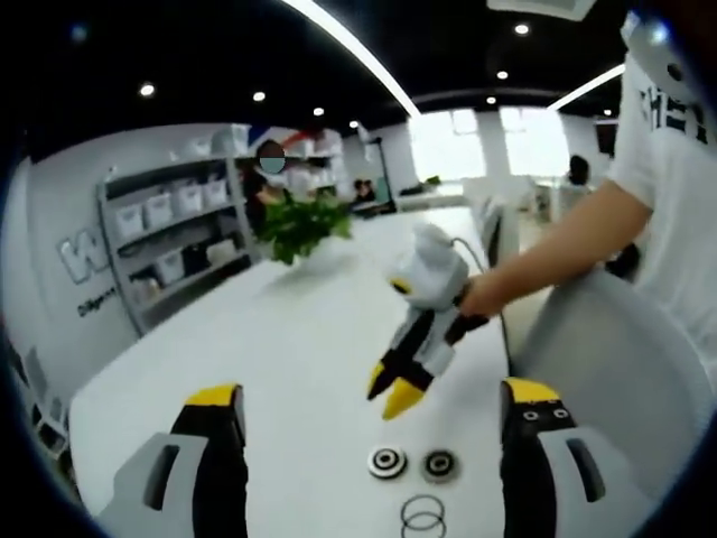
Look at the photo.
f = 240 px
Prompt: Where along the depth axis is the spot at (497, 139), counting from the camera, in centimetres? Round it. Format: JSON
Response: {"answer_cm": 388}

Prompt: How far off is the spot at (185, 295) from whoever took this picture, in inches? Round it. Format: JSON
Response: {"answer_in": 79}

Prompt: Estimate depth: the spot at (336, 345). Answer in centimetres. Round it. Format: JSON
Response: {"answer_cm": 46}

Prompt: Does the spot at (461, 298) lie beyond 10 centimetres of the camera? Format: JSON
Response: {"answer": true}

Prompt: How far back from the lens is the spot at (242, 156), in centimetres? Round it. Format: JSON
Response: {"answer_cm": 216}

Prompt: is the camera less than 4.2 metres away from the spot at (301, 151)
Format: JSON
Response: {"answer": true}

